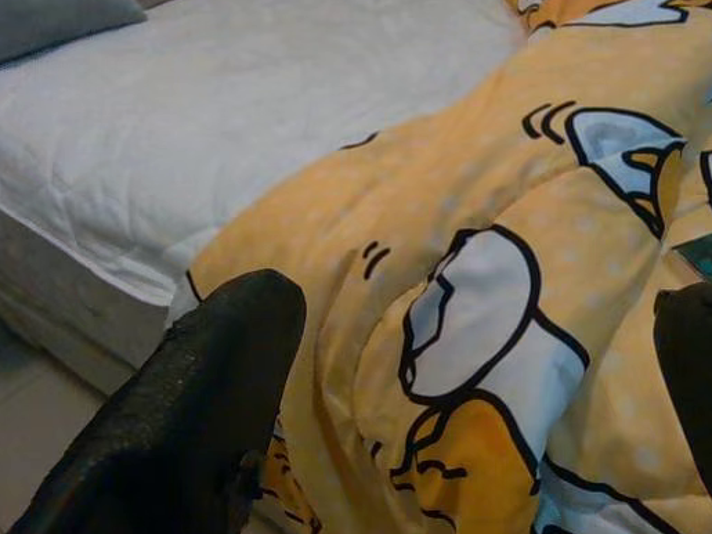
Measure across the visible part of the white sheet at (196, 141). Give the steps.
Actual size ≈ 69.2 cm
Edge pixels: (10, 214), (513, 19)
Apparent size = √((513 - 10)² + (214 - 19)²) = 539 px
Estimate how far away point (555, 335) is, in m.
0.296
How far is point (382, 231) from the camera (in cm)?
38.4
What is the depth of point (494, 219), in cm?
35.6
